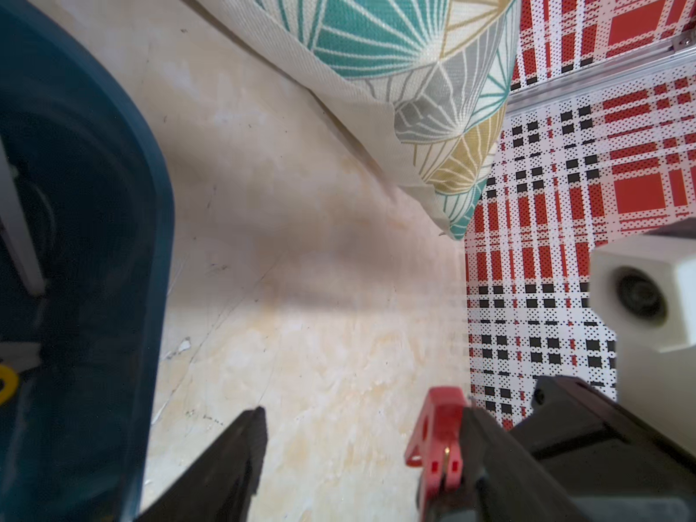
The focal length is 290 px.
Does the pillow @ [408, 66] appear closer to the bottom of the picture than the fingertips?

no

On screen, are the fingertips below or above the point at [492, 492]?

above

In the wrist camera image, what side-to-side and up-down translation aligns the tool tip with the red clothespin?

right: 25 millimetres; down: 13 millimetres

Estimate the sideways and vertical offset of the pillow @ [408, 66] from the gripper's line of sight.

right: 26 millimetres; up: 104 millimetres

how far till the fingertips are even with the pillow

130 millimetres

